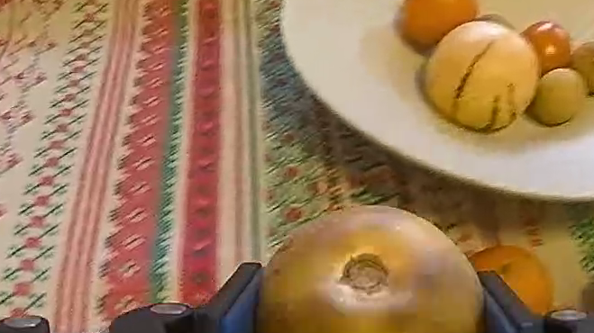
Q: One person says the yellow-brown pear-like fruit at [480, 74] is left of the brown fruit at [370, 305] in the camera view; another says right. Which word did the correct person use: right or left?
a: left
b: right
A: b
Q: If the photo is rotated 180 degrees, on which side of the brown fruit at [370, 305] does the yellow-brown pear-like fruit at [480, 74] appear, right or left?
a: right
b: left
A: b
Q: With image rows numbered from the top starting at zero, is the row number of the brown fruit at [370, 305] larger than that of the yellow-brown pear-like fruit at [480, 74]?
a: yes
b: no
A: a
